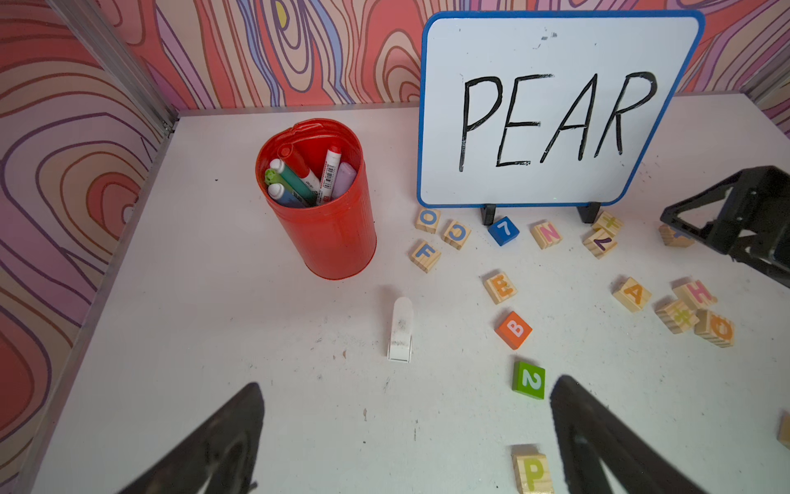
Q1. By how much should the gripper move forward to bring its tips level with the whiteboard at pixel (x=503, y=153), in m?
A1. 0.311 metres

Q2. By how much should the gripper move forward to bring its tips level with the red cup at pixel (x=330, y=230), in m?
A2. 0.180 metres

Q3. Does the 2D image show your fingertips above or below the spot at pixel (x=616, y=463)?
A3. above

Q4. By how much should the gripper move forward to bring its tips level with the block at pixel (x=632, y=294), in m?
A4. 0.222 metres

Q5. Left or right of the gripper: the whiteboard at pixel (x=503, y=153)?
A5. right

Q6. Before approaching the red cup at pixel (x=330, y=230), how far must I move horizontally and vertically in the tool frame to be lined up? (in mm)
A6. 63 millimetres left, 22 millimetres down

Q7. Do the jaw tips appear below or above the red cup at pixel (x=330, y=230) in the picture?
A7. below

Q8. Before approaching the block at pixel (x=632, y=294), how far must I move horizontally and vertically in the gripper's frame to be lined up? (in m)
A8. 0.300 metres right, 0.124 metres down

